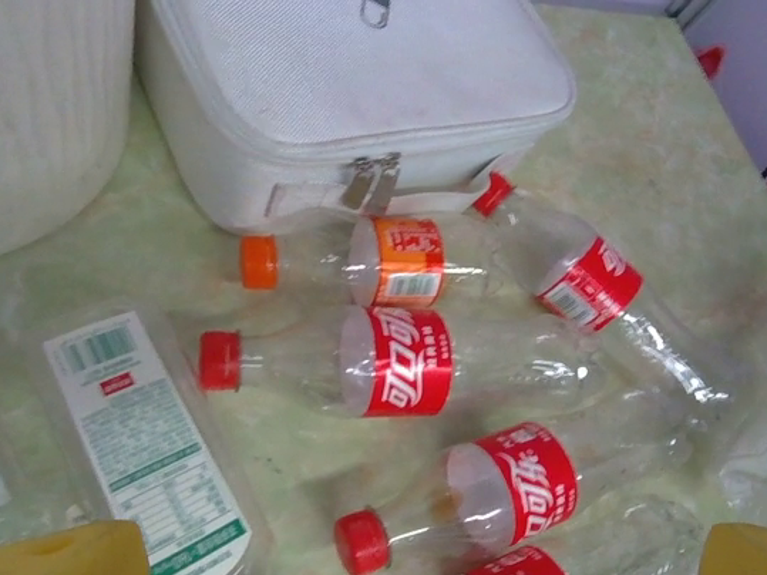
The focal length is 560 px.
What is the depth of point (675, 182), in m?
0.553
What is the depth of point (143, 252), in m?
0.319
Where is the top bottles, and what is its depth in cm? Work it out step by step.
Pixel: (389, 262)
Edge pixels: (239, 256), (492, 261)
Size in pixels = √((492 - 239)² + (261 - 256)²) = 253 px
Actual size ≈ 15.3 cm
Depth = focal length · actual size / size in pixels = 560 · 15.3 / 253 = 33.9 cm
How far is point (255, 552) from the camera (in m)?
0.235
